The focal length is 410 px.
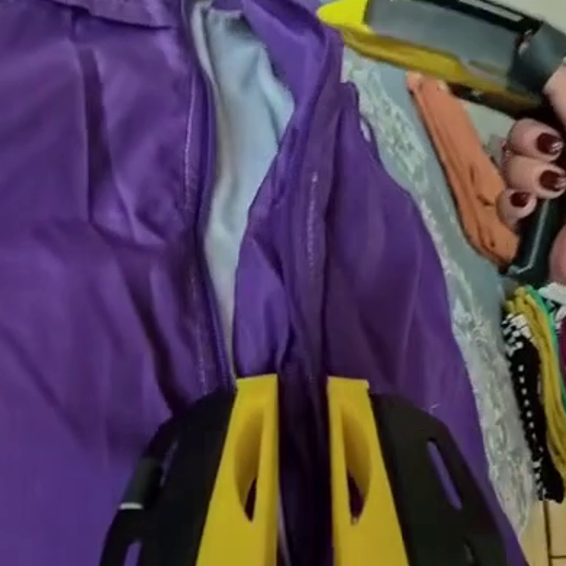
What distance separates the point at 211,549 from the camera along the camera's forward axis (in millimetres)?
65

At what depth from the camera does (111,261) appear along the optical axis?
0.601 ft

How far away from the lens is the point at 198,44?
0.304m

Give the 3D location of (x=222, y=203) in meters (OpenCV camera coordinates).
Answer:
(-0.037, -0.050, 0.256)

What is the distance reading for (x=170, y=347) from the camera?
0.183m

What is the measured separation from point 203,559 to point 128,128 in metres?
0.233

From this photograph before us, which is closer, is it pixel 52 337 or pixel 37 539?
pixel 37 539

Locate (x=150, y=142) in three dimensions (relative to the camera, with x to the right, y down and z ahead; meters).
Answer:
(-0.077, -0.085, 0.235)

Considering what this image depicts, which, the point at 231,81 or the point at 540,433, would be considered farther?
the point at 540,433

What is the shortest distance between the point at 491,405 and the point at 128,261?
2.045 ft

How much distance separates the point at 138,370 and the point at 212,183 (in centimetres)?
13.3

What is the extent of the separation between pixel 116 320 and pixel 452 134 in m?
0.955

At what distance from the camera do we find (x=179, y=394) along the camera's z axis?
0.176m

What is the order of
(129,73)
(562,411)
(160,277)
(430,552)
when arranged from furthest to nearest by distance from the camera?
(562,411)
(129,73)
(160,277)
(430,552)

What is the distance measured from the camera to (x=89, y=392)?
150 millimetres

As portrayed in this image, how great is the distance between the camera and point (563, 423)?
686 millimetres

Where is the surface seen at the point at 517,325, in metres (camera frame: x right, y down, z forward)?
(0.505, 0.069, 0.800)

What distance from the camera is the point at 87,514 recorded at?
12.6cm

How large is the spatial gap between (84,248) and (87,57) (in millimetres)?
149

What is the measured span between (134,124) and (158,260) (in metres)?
0.096

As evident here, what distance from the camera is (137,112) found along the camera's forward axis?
0.240m

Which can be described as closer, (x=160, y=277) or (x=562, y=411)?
(x=160, y=277)

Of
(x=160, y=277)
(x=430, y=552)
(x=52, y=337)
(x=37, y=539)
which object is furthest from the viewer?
(x=160, y=277)
